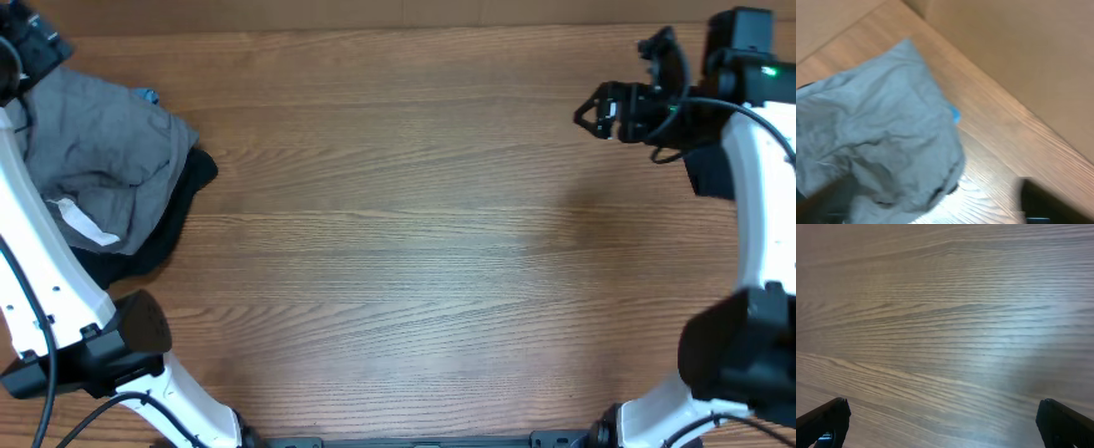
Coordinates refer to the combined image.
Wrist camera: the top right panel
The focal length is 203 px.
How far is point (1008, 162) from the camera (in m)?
0.50
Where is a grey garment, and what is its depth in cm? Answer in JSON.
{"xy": [868, 134], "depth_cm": 32.3}
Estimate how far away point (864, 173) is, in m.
0.29
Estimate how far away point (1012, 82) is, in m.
0.52
